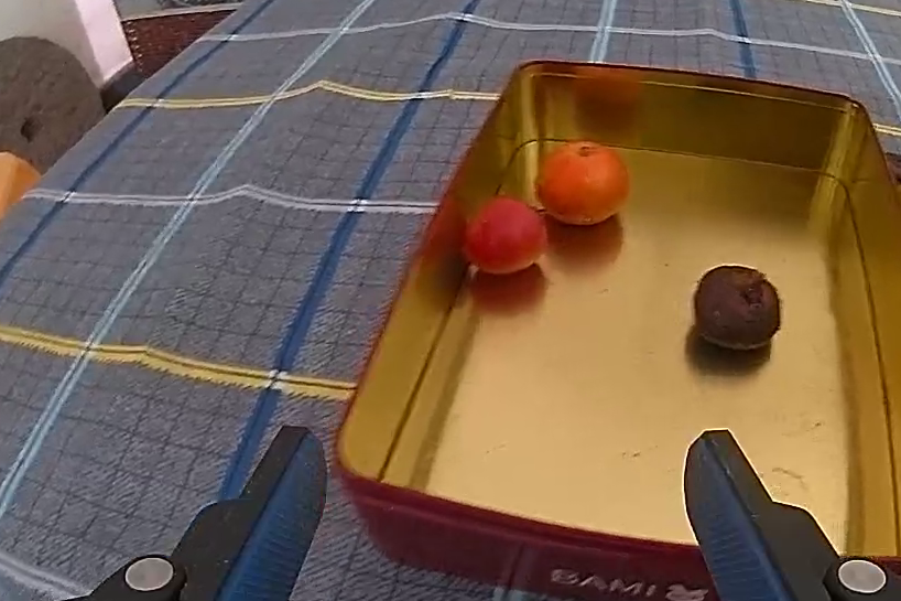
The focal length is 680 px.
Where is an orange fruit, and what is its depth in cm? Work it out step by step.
Location: (582, 184)
Opposite edges: (539, 172), (627, 194)
Span in the image = √((627 - 539)² + (194 - 172)²) = 91 px
Actual span ≈ 4.0 cm
Depth = focal length · actual span / span in the image = 680 · 4.0 / 91 = 29.9 cm
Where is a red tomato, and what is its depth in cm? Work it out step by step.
Location: (508, 234)
Opposite edges: (504, 197), (504, 274)
Span in the image = 274 - 197 = 77 px
Actual span ≈ 3.1 cm
Depth = focal length · actual span / span in the image = 680 · 3.1 / 77 = 27.4 cm
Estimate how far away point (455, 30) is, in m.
0.479
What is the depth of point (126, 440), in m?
0.234
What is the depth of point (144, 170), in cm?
37.9
